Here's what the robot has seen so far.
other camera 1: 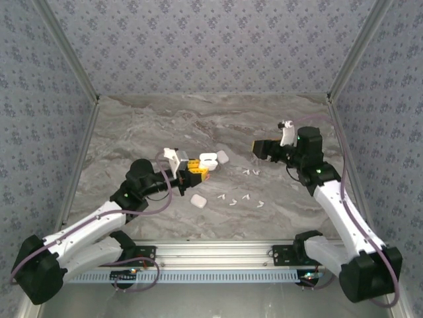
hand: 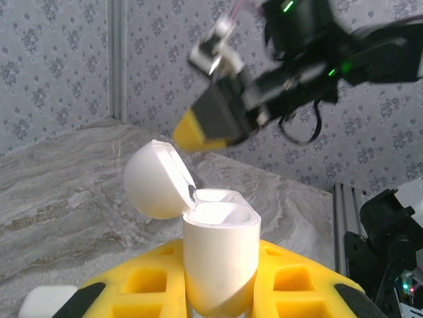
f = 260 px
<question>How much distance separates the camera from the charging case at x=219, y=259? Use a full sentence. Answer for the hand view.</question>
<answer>The camera sees the charging case at x=219, y=259 at a depth of 62 mm.</answer>
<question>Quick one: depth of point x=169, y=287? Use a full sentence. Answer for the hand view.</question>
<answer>As far as I can tell, point x=169, y=287 is 60 mm from the camera.</answer>
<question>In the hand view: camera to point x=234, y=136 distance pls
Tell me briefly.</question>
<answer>Along the camera's viewing axis, point x=234, y=136 is 250 mm out.</answer>
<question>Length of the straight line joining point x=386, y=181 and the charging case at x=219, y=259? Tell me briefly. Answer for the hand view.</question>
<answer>Straight-line distance, point x=386, y=181 to the charging case at x=219, y=259: 755 mm.</answer>
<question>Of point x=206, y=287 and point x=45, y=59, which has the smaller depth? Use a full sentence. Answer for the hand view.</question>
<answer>Between point x=206, y=287 and point x=45, y=59, the one closer to the camera is point x=206, y=287.</answer>
